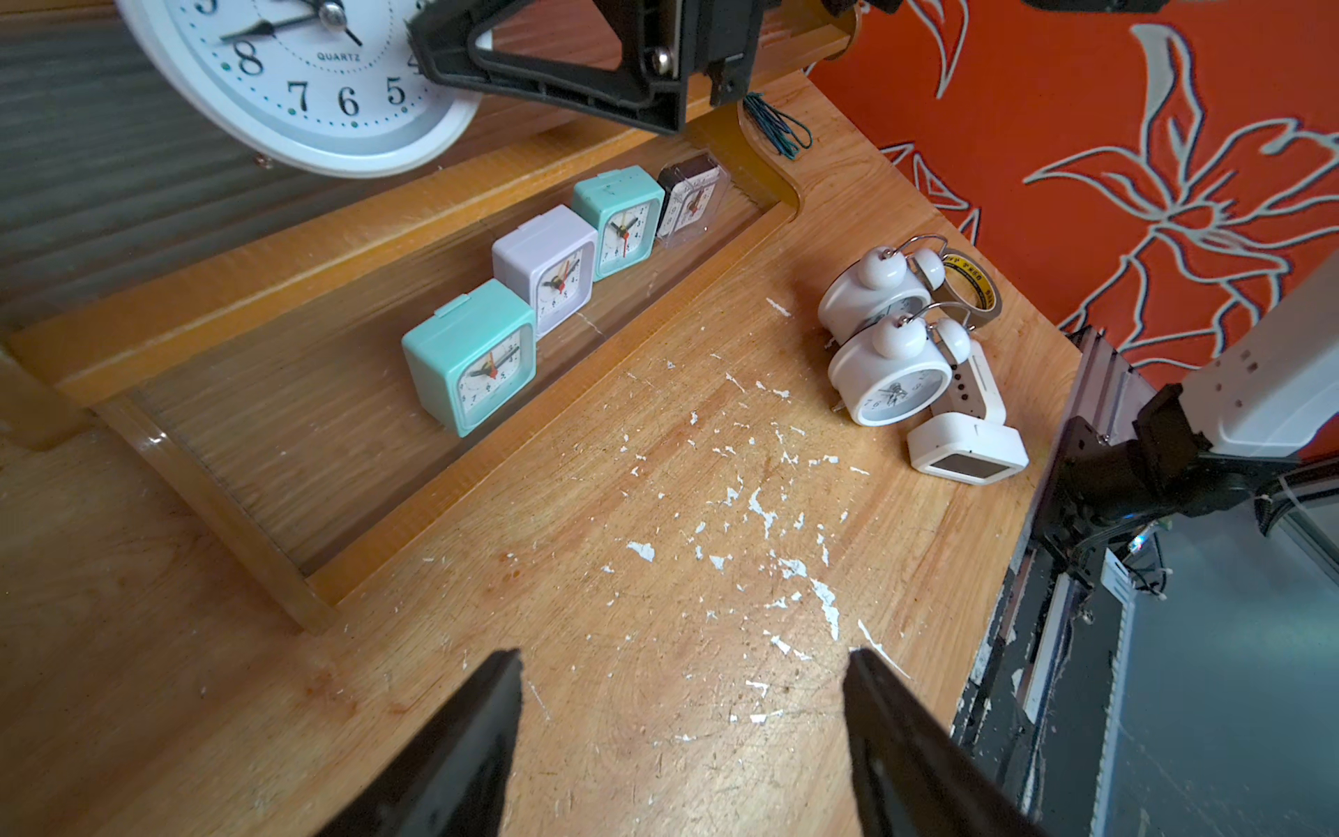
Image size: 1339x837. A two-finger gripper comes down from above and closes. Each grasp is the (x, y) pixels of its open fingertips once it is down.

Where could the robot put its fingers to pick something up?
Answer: [[381, 365], [549, 336]]

